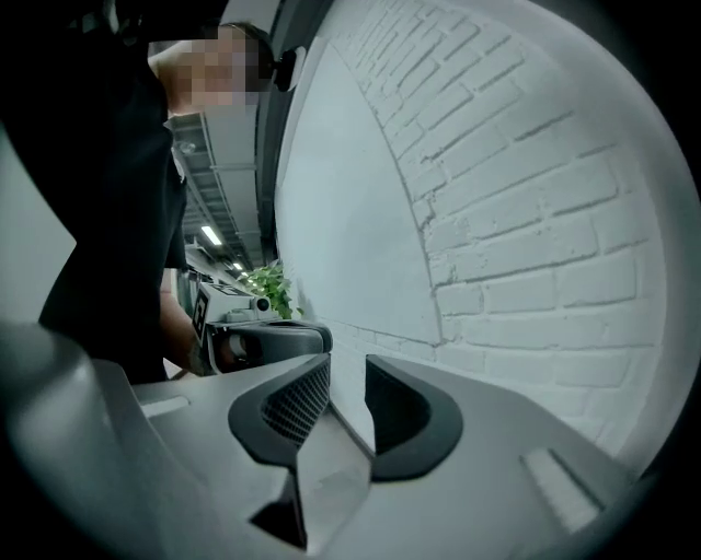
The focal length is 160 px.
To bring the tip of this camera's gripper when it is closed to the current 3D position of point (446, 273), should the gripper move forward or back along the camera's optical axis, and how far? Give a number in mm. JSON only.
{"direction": "forward", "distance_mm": 190}

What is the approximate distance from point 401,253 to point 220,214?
13.905 ft

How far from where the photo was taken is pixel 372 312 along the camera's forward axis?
1.786 feet

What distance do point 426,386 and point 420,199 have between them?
350mm

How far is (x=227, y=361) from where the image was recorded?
14.2 centimetres

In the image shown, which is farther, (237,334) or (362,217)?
(362,217)

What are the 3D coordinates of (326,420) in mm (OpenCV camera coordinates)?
(-215, 1267, 1206)

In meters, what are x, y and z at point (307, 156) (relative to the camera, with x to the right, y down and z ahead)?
(-0.279, -0.779, 0.897)

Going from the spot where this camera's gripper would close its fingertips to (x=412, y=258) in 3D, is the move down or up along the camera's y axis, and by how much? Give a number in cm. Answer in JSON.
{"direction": "up", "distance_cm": 9.9}

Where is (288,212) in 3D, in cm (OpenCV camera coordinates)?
(-66.6, -70.9, 163.8)

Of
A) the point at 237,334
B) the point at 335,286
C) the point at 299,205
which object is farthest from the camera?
the point at 299,205

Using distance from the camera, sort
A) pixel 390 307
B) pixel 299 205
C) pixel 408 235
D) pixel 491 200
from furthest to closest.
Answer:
pixel 299 205 > pixel 390 307 > pixel 408 235 > pixel 491 200

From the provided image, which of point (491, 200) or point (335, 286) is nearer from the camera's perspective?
point (491, 200)

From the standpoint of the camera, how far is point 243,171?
1.847 m

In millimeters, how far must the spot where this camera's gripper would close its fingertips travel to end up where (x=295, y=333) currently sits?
45

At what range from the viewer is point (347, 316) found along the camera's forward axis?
28.57 inches

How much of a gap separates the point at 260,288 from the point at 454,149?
60.54 inches

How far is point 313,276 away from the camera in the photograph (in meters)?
1.095

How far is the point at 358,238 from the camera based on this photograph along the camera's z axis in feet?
1.787

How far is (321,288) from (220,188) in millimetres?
2550

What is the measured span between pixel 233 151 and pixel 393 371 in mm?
2586

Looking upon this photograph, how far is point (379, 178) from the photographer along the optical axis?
0.406 m

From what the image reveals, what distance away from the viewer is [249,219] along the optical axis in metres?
3.104

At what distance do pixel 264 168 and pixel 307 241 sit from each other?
6.960 feet

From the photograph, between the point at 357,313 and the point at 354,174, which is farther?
the point at 357,313

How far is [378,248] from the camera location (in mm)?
464

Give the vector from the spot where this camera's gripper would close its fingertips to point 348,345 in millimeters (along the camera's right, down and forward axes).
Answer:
(-4, 272, 672)
